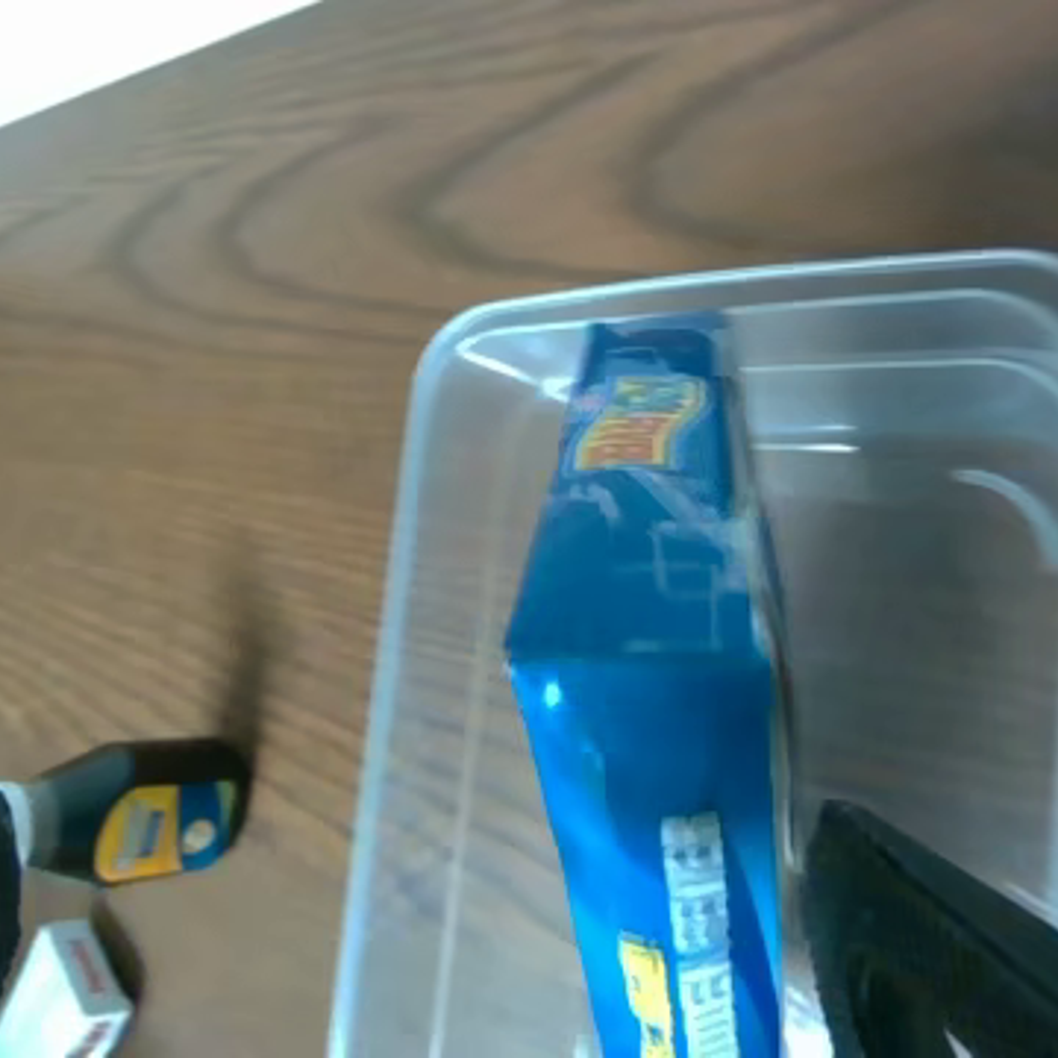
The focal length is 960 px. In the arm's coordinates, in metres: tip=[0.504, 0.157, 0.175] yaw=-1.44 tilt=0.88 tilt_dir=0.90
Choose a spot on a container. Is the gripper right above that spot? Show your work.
Container: at (936, 474)
Where the gripper would land: (890, 763)
Error right in the picture ≈ 0.015 m
Error up in the picture ≈ 0.071 m
Picture right, in the arm's axes = (cos(yaw), sin(yaw)) = (cos(-1.44), sin(-1.44)) = (0.130, -0.991)
Picture up, in the arm's axes = (-sin(yaw), cos(yaw)) = (0.991, 0.130)
Move = error right · picture right + error up · picture up = 0.015 · (0.130, -0.991) + 0.071 · (0.991, 0.130) = (0.072, -0.006) m
Goal = tip + move = (0.504, 0.157) + (0.072, -0.006) = (0.576, 0.151) m
Distance to move = √(0.072² + (-0.006)²) = 0.072 m
Lined up (within 0.02 m)? 0.072 ≥ 0.02, so no
